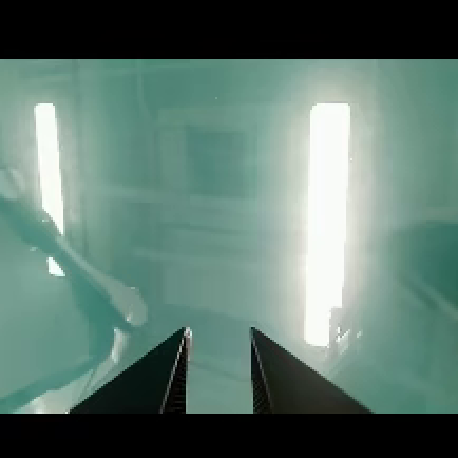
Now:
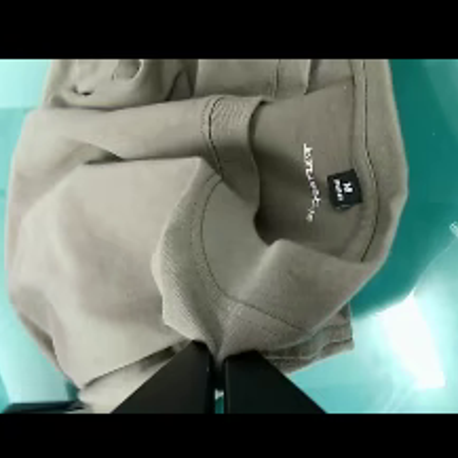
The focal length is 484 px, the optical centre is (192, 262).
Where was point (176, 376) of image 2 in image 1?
on the gripper
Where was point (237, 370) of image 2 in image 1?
on the gripper
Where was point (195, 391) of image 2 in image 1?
on the gripper
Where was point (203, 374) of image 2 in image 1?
on the gripper
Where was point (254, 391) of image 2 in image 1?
on the gripper
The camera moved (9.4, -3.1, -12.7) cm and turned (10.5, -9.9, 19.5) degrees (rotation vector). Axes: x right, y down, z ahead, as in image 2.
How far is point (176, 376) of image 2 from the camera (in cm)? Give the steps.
Match in image 1: it moves with the camera, so can't triangulate
Estimated depth ~ 14.9 cm
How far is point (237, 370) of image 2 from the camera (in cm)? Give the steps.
Match in image 1: it moves with the camera, so can't triangulate
Estimated depth ~ 15.5 cm
